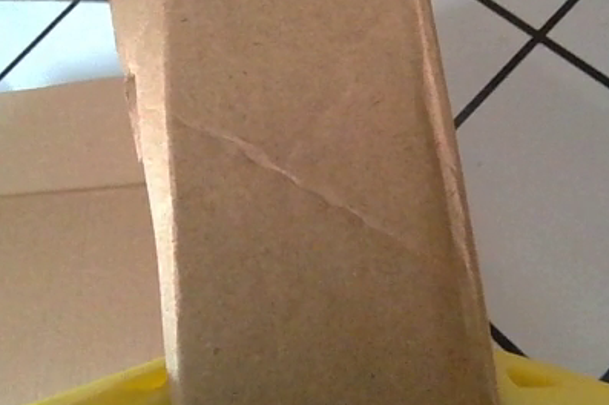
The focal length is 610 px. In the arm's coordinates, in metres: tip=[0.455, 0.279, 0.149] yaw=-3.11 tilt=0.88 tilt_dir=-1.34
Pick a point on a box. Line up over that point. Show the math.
Box: at (322, 324)
Where the gripper would land: (338, 381)
Gap right in the image: about 0.004 m
Gap up in the image: about 0.006 m
Image right, in the arm's axes = (cos(yaw), sin(yaw)) = (cos(-3.11), sin(-3.11)) = (-1.000, -0.032)
Image up, in the arm's axes = (-sin(yaw), cos(yaw)) = (0.032, -1.000)
Move = gap right * image right + gap up * image up = 0.004 * (-1.000, -0.032) + 0.006 * (0.032, -1.000) = (-0.004, -0.006) m
Target = tip + move = (0.455, 0.279) + (-0.004, -0.006) = (0.451, 0.273) m
Distance to move = sqrt((-0.004)^2 + (-0.006)^2) = 0.007 m
Lined up before moving (within 0.02 m)? 0.007 < 0.02, so yes
